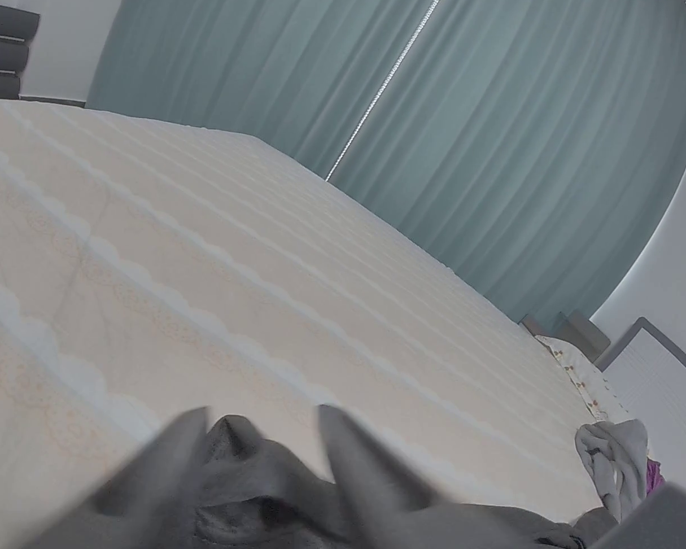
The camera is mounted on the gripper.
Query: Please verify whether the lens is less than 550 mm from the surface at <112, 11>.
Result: no
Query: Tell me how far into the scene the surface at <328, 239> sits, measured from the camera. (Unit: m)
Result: 0.453 m
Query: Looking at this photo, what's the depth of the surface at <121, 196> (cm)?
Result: 19.9 cm
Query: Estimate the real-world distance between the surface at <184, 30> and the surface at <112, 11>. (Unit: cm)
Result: 55.3 cm
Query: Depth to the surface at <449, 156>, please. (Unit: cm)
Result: 128.3 cm
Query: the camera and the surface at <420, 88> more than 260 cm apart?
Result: no
